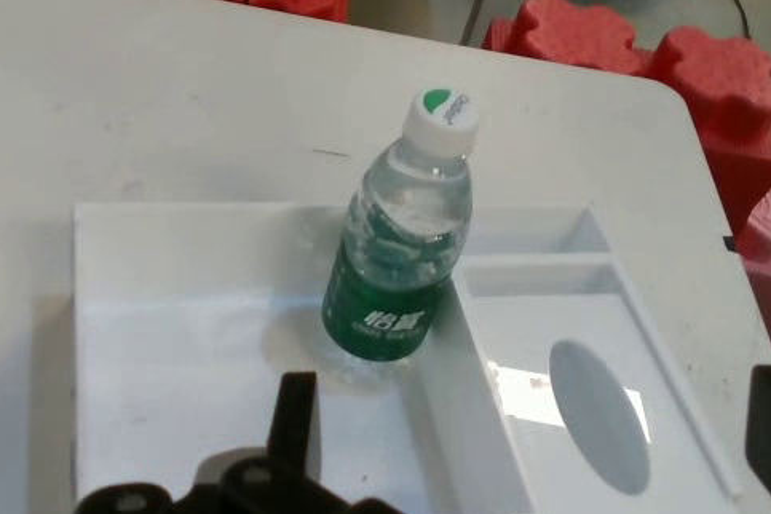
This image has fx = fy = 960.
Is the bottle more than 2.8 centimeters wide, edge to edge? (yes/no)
yes
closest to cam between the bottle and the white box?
the bottle
